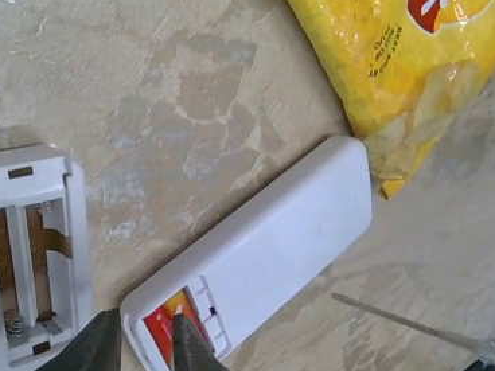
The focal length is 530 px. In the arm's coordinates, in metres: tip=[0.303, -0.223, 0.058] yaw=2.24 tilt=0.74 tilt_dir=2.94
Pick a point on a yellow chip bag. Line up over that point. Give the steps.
Yellow chip bag: at (412, 2)
Going straight down, the gripper lands at: (96, 285)
Offset right in the image ≈ 0.146 m
Offset up in the image ≈ 0.088 m
Image right, in the arm's axes = (cos(yaw), sin(yaw)) = (cos(2.24), sin(2.24)) = (-0.620, 0.784)
Image up, in the arm's axes = (-sin(yaw), cos(yaw)) = (-0.784, -0.620)
Move = offset right × image right + offset up × image up = 0.146 × (-0.620, 0.784) + 0.088 × (-0.784, -0.620) = (-0.160, 0.060) m
Target = tip + move = (0.303, -0.223) + (-0.160, 0.060) = (0.143, -0.163) m
Distance to move = √((-0.160)² + 0.060²) = 0.171 m
Already lined up (within 0.02 m)? 0.171 ≥ 0.02, so no
